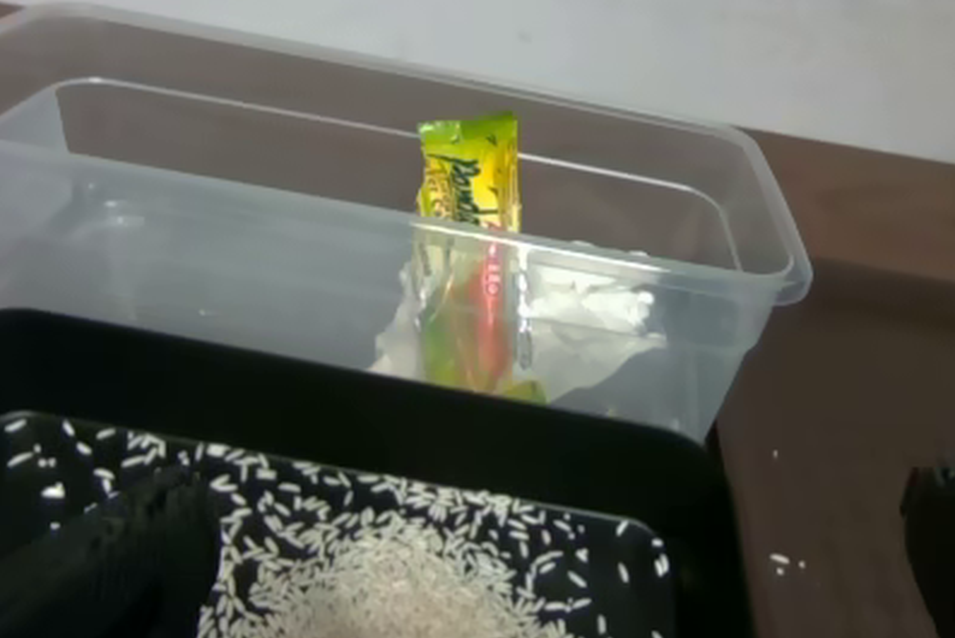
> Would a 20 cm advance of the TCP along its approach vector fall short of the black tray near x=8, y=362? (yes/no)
no
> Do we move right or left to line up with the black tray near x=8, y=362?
left
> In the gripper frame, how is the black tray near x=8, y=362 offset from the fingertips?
left by 18.6 cm, then down by 8.5 cm, then forward by 14.5 cm
